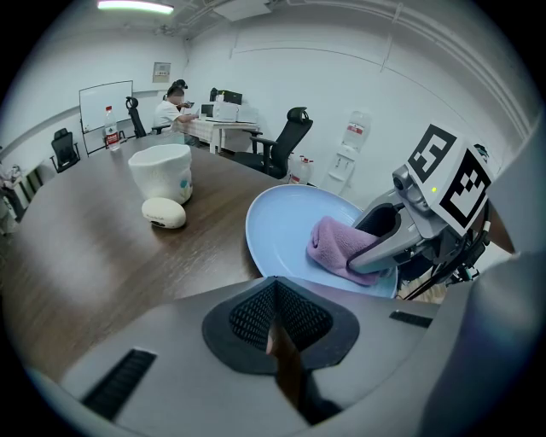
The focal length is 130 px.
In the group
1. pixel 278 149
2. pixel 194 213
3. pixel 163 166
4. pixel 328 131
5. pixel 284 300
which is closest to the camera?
pixel 284 300

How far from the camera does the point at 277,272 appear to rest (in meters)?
0.143

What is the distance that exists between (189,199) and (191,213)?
0.140 feet

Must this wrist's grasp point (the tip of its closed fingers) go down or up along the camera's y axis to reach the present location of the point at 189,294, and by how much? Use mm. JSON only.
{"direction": "down", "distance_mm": 29}

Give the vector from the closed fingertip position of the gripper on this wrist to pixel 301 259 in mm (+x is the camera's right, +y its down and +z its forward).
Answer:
(29, 4, 58)

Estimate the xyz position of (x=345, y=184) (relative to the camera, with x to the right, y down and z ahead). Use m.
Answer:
(1.050, -0.470, 1.743)

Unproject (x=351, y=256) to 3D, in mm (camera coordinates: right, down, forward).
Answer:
(99, 51, 146)

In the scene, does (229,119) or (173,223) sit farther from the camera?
(229,119)

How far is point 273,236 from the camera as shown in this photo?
0.604 feet

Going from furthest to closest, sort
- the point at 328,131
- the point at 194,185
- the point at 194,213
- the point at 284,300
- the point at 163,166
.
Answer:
1. the point at 328,131
2. the point at 194,185
3. the point at 194,213
4. the point at 163,166
5. the point at 284,300

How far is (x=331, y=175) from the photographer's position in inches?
69.07

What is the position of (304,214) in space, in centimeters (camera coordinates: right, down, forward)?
(5.9, -0.4, 24.2)

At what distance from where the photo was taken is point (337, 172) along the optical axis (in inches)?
67.09

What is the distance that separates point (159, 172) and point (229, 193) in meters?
0.135

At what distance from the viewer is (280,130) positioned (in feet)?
6.455

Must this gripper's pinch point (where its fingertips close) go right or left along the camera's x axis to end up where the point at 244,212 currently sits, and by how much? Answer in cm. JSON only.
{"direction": "left", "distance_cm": 6.0}

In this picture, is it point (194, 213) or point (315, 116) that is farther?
point (315, 116)

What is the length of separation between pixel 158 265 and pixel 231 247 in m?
0.097

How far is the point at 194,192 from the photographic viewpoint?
23.2 centimetres

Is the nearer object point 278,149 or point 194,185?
point 194,185

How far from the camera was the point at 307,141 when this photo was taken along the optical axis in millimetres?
1810

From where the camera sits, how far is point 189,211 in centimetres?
19.4

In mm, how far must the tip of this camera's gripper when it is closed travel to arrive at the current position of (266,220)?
102

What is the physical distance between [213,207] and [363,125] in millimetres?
2036

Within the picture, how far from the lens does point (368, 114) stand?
1.236 metres

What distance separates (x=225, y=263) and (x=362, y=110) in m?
2.256

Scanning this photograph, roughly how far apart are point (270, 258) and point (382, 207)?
0.165 metres
